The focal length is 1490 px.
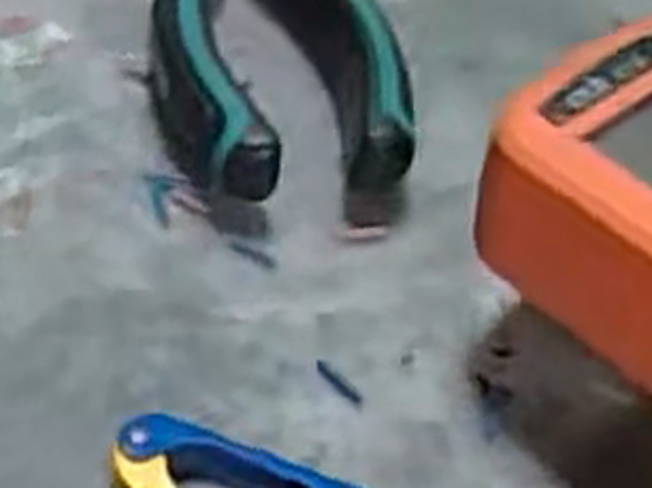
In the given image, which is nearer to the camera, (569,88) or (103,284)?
(569,88)

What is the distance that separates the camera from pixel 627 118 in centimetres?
27.1

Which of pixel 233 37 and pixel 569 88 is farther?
pixel 233 37

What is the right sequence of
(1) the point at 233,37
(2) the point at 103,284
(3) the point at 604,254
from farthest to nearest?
(1) the point at 233,37 > (2) the point at 103,284 > (3) the point at 604,254

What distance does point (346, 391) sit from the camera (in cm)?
29.3

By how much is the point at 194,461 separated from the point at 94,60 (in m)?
0.12

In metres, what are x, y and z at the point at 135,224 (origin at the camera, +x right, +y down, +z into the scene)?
(-0.040, -0.004, 0.315)

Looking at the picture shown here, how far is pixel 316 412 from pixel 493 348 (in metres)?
0.04

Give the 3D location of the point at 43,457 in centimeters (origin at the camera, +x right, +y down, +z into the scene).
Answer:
(-5.2, 4.0, 27.5)

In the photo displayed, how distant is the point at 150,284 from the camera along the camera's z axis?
0.997ft

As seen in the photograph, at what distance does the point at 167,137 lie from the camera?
1.084 feet

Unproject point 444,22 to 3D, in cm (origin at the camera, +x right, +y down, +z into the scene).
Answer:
(2.9, -5.5, 37.7)

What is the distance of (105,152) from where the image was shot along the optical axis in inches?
12.92

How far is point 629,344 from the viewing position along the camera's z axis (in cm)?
25.8

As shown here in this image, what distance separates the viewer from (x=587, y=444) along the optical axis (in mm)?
292

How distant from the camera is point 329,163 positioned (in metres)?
0.33

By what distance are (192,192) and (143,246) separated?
0.02 meters

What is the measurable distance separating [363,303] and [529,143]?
0.06 m

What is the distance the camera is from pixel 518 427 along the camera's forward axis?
11.61 inches

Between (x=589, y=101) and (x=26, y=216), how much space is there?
4.71 inches

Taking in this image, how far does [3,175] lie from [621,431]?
13.9 cm

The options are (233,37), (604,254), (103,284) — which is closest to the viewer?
(604,254)
